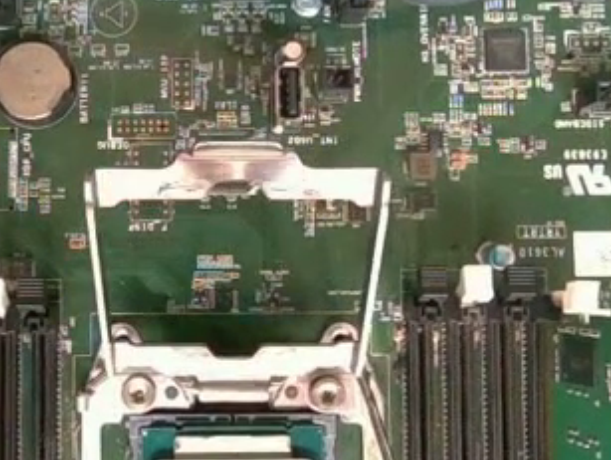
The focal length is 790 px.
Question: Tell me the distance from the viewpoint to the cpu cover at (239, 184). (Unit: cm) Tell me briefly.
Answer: The distance between the lens and the cpu cover at (239, 184) is 19.8cm.

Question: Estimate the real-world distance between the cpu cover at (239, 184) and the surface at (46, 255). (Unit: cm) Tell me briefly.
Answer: The Euclidean distance from the cpu cover at (239, 184) to the surface at (46, 255) measures 5.3cm.

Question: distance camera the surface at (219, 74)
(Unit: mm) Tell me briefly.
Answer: In camera coordinates, the surface at (219, 74) has a depth of 203mm.

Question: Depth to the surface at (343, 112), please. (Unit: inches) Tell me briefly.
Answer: From the lens, the surface at (343, 112) is about 8.1in away.

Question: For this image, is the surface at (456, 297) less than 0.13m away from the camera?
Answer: no

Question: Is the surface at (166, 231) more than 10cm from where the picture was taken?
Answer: yes

